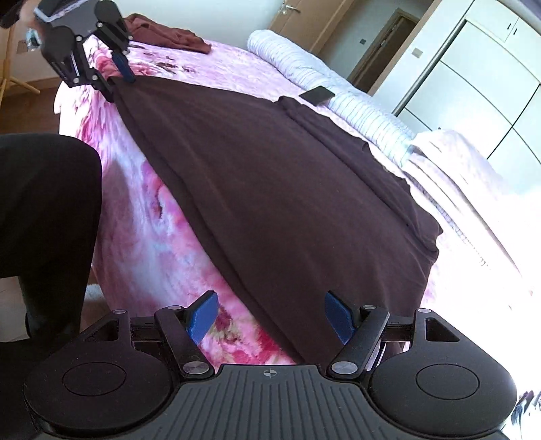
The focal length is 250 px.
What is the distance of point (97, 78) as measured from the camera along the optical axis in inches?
7.34

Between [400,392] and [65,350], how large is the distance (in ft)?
0.296

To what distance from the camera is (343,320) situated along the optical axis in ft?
0.326

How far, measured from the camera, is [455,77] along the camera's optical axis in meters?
1.452

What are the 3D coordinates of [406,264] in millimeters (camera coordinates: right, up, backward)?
(195, -42, -318)

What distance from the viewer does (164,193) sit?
0.195 meters

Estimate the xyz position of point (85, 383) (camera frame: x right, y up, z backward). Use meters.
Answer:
(-0.045, -0.036, -0.042)

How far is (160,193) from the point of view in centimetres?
19.5

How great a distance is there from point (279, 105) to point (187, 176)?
425 mm

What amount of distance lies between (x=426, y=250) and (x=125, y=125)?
0.502 metres

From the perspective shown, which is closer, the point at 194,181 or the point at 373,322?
the point at 373,322

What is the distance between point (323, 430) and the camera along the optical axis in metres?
0.036

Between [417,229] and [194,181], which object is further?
[417,229]

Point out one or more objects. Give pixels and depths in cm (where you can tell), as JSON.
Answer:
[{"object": "garment", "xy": [287, 189], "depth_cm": 27.7}, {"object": "crumpled maroon cloth", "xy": [168, 32]}, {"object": "striped white bedding", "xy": [355, 108], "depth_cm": 79.8}]

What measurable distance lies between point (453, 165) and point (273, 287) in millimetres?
778

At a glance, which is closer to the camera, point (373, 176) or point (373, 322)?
point (373, 322)

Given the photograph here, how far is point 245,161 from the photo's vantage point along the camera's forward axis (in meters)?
0.271

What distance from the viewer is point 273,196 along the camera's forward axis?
25.4 cm
